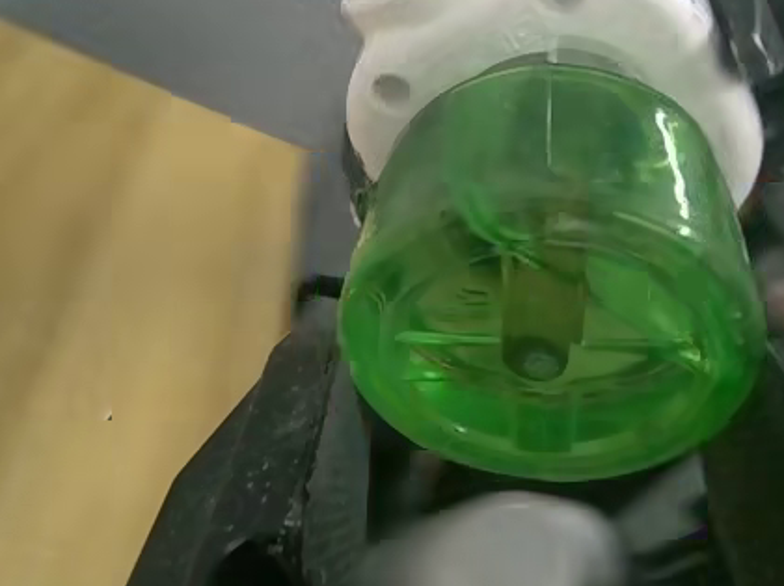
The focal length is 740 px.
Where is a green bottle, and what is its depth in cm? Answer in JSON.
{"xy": [554, 317], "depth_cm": 7.2}
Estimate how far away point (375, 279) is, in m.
0.073
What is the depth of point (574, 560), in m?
0.337
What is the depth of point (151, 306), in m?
0.361
